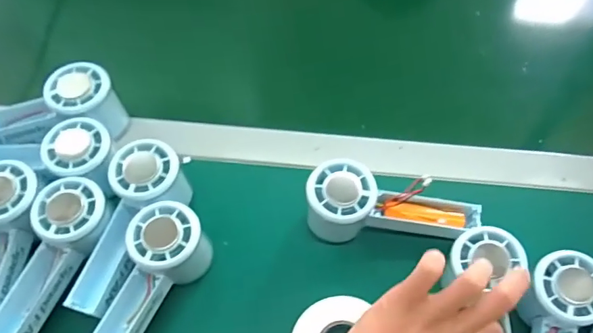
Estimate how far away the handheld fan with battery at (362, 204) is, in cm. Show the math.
Opposite edges: (306, 213), (480, 206)
Physical size ≈ 15.5 cm
Size in pixels = √((480 − 306)² + (213 − 206)²) = 174 px
Focal length ≈ 470 px
Distance from the camera = focal length × physical size / size in pixels = 470 × 15.5 / 174 = 41.9 cm
